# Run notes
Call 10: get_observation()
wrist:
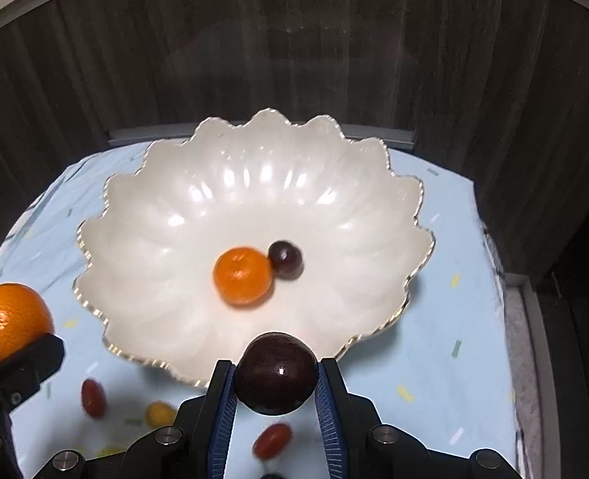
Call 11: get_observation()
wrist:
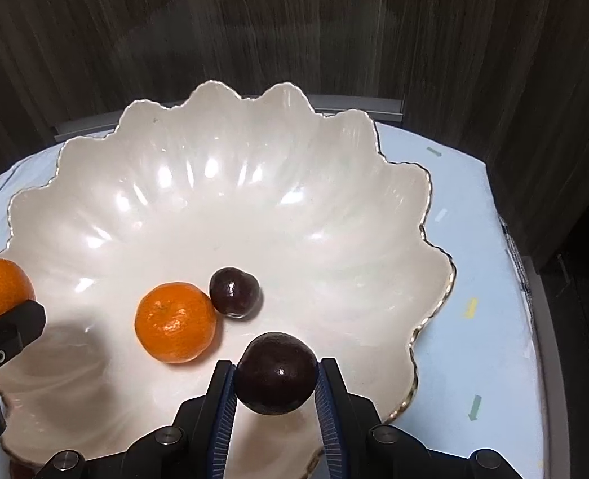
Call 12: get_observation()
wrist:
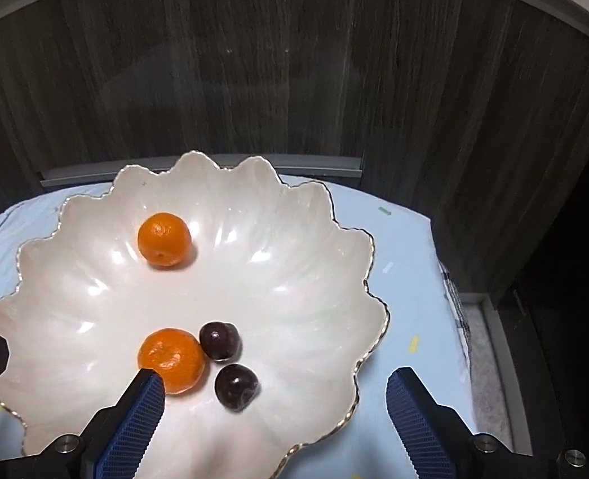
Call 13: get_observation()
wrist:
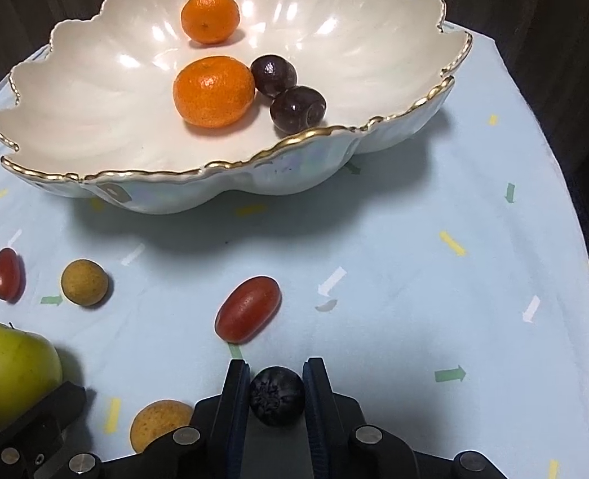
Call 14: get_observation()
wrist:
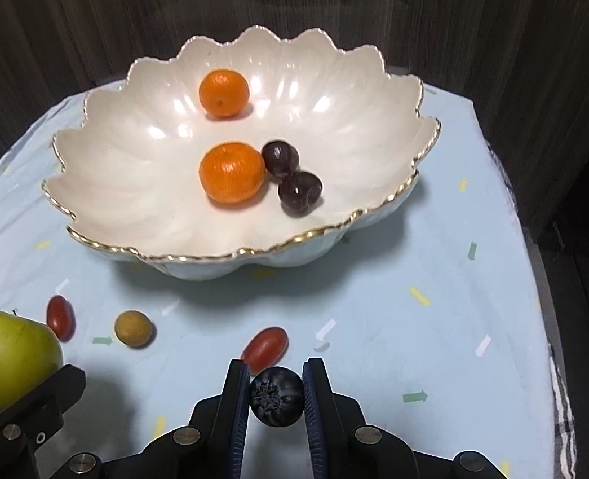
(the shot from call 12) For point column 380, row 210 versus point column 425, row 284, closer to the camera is point column 425, row 284.
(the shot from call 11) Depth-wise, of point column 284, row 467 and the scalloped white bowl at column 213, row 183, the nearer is point column 284, row 467.
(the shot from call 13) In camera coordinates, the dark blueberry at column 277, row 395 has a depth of 108 mm.
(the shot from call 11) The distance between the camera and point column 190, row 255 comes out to 240 mm.
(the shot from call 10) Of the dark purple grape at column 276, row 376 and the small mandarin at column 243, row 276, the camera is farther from the small mandarin.
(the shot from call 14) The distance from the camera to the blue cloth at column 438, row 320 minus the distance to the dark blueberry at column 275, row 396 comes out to 84 mm.
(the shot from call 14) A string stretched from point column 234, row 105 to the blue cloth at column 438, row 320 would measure 251 mm.
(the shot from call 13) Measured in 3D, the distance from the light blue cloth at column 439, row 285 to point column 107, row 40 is 300 mm.
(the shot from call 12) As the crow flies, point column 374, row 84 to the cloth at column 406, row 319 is 335 mm.
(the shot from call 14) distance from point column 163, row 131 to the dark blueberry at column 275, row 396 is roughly 281 mm
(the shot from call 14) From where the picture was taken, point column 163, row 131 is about 309 mm away.
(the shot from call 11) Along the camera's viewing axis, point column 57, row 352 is 179 mm out.
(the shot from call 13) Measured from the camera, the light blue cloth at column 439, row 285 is 145 mm away.
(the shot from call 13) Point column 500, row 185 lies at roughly 174 mm from the camera.
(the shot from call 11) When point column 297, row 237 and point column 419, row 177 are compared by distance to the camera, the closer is point column 419, row 177.
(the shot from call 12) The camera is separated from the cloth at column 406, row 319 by 270 mm.
